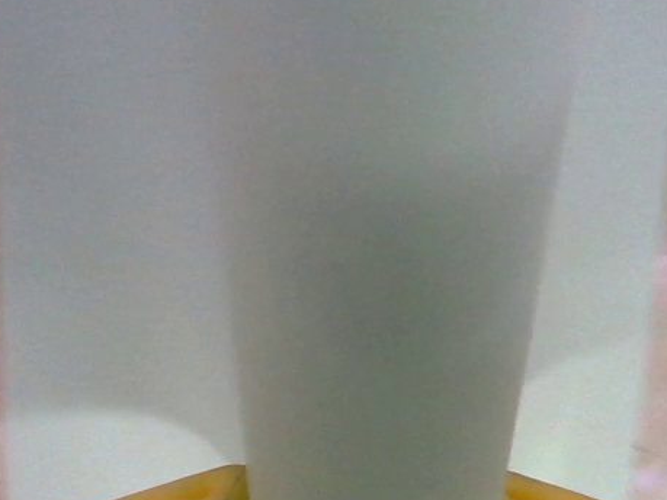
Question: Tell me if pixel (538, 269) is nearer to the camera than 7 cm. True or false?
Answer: False.

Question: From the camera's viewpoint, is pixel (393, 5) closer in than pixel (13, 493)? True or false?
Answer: True.

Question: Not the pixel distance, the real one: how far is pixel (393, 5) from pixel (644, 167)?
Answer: Around 5.3 cm, point to point.

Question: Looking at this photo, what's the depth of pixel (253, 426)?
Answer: Close to 10.9 cm.

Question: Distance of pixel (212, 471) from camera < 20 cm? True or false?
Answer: True.

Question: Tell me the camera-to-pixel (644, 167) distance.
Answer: It's about 10.1 cm away.

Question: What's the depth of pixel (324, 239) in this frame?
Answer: About 10.0 cm from the camera.

